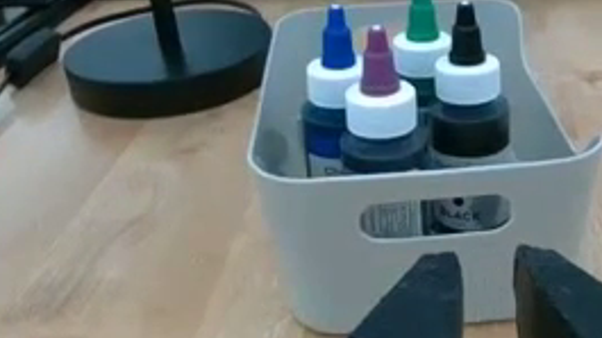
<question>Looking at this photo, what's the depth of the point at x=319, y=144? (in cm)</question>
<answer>Somewhere near 31.2 cm.</answer>
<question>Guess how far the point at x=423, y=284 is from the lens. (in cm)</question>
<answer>8.9 cm or so.</answer>
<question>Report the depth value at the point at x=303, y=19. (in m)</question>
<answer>0.420 m, roughly.</answer>
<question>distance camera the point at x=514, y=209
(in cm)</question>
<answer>Roughly 27.1 cm from the viewpoint.</answer>
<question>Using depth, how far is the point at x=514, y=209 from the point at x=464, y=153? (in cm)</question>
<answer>Roughly 3.8 cm.</answer>
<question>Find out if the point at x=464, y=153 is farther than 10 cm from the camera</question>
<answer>Yes.</answer>
